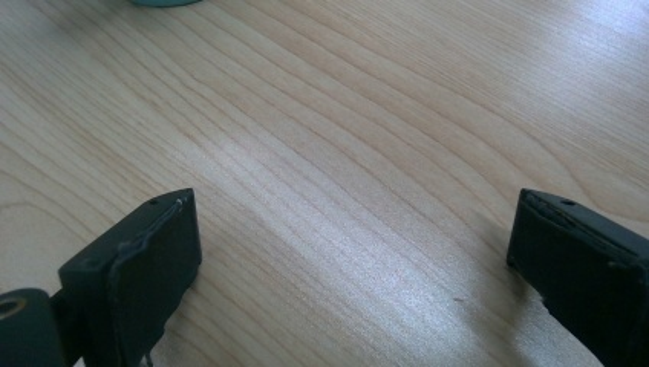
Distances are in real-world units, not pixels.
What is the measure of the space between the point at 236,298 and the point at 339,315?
29mm

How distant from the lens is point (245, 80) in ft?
0.43

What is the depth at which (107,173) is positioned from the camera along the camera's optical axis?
11.2 cm

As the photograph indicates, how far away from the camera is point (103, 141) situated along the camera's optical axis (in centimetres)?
11.8

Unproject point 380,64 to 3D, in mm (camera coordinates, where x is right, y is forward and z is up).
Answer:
(23, 134, 48)

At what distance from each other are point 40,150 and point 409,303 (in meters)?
0.13

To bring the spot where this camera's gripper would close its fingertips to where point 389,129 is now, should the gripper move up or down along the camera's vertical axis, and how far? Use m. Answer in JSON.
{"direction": "up", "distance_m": 0.026}

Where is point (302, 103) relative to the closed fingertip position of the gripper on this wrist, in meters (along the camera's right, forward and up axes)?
(-0.017, 0.013, 0.037)

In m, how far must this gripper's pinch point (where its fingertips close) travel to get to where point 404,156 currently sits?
0.03

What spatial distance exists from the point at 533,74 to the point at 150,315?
0.498 ft

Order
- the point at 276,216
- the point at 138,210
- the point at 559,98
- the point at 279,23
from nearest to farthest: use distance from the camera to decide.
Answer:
the point at 138,210
the point at 276,216
the point at 559,98
the point at 279,23

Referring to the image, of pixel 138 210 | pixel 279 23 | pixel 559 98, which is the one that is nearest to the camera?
pixel 138 210

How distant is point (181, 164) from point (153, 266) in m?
0.06

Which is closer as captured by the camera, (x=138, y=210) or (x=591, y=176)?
(x=138, y=210)

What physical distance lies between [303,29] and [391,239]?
98 mm

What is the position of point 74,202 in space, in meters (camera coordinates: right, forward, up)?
(-0.081, 0.108, -0.006)

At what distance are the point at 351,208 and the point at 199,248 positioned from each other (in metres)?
0.05

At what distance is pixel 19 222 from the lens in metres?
0.10

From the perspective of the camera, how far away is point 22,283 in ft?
0.32

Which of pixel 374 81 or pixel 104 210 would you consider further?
pixel 374 81

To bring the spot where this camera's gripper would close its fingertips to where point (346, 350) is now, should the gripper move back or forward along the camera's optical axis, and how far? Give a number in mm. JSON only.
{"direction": "back", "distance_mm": 25}

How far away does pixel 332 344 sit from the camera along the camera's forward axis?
8.8 cm

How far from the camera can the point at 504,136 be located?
0.12 metres

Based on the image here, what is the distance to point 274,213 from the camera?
105 millimetres

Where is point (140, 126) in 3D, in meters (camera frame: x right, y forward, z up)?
(-0.067, 0.121, 0.021)

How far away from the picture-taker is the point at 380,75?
0.431 ft

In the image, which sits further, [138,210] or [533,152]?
[533,152]
